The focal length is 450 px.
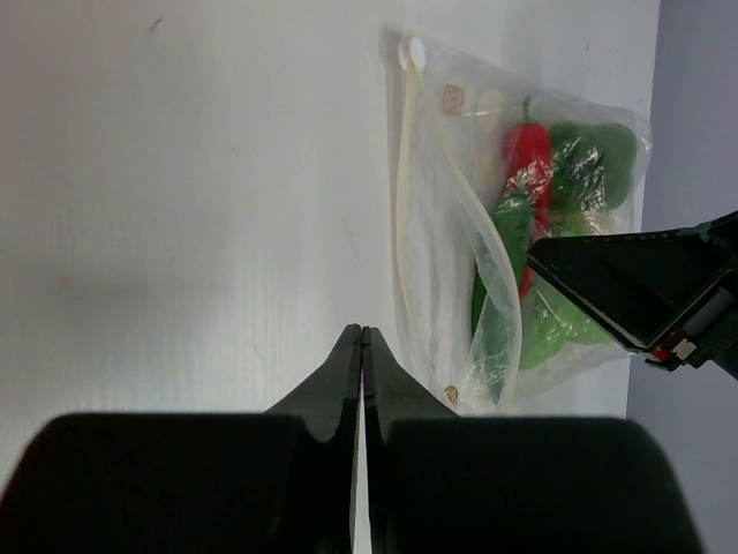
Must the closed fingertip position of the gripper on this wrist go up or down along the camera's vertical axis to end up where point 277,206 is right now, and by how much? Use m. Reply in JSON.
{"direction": "up", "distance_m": 0.054}

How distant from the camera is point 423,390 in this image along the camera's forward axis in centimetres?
9.3

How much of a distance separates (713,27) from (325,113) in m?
0.66

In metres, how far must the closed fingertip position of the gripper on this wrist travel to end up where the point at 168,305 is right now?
0.08

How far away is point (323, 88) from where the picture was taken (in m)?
0.22

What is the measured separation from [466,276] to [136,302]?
21.8cm

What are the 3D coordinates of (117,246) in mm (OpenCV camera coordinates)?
(-93, -13, 163)

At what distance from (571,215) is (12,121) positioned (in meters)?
0.32

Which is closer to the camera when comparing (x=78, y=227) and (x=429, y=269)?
(x=78, y=227)

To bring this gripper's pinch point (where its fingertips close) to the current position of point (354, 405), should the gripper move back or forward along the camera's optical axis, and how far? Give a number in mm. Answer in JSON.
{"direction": "back", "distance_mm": 64}

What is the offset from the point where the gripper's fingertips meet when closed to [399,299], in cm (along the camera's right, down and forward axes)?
(1.9, -0.8, 12.5)

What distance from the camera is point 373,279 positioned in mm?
256

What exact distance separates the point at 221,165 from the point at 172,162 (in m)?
0.02

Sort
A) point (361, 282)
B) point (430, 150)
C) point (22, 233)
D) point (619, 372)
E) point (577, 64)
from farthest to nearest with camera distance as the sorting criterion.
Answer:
1. point (619, 372)
2. point (577, 64)
3. point (430, 150)
4. point (361, 282)
5. point (22, 233)

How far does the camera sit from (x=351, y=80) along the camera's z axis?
0.23 m

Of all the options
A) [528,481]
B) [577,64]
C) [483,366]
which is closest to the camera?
[528,481]

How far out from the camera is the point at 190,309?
185mm

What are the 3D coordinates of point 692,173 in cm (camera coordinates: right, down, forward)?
(44.9, -15.0, 62.1)

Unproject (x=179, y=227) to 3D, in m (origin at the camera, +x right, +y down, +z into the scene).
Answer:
(-0.076, -0.021, 0.178)

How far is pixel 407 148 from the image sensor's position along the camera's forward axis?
263 mm

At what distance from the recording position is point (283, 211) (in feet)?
0.69

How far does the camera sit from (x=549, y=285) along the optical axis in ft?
1.05

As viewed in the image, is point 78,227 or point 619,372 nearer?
point 78,227

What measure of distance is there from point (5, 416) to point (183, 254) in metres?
0.08

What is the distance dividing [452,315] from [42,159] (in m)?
0.24

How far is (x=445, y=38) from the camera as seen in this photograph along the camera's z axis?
281 millimetres
